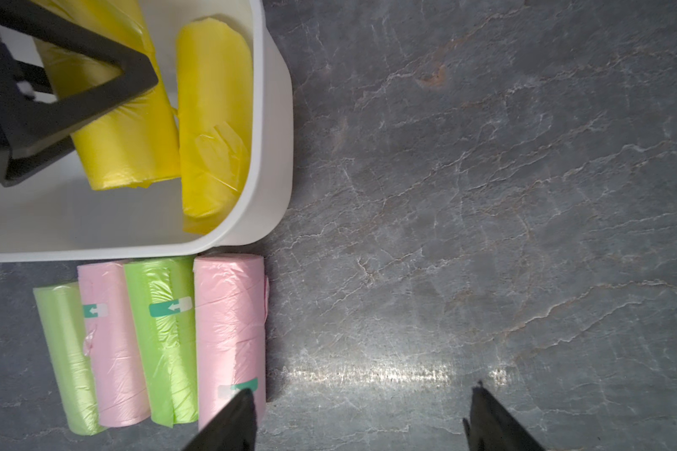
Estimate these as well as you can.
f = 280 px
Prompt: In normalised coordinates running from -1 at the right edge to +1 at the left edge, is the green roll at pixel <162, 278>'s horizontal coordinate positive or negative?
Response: Positive

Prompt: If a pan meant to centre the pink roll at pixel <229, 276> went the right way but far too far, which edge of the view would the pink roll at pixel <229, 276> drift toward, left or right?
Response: Right

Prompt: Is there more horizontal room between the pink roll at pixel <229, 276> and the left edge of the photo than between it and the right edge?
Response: No

